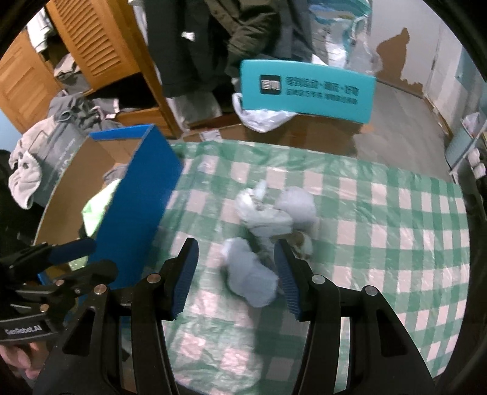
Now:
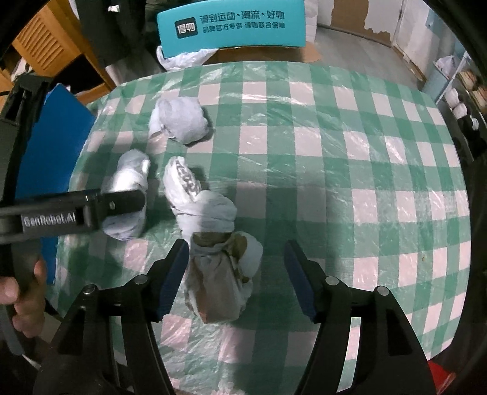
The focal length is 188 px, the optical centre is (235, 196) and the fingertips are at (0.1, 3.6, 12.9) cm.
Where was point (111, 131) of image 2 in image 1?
[214, 194]
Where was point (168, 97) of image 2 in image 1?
[276, 177]
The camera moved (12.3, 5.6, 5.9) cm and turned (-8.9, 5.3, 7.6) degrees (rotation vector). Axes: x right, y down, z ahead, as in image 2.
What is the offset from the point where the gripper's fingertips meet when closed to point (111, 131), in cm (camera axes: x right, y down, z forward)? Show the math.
Same point in image 1: (214, 194)
Lens distortion: too large to triangulate
Depth ≈ 22.1 cm
Right of the camera ≈ -18.4 cm
Down from the camera ≈ -9.7 cm
Offset = (right, down, depth) - fingertips = (-18.4, -9.7, 22.1) - (0.1, 3.6, 12.9) = (-18.5, -13.3, 9.2) cm
Between the fingers? no
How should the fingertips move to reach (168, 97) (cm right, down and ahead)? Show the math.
Same point in image 1: (276, 177)
Lens distortion: too large to triangulate
Depth ≈ 22.6 cm
Right of the camera ≈ -9.4 cm
Down from the camera ≈ -14.0 cm
Offset = (right, down, depth) - fingertips = (-9.4, -14.0, 22.6) - (0.1, 3.6, 12.9) = (-9.5, -17.6, 9.7) cm
Between the fingers? no
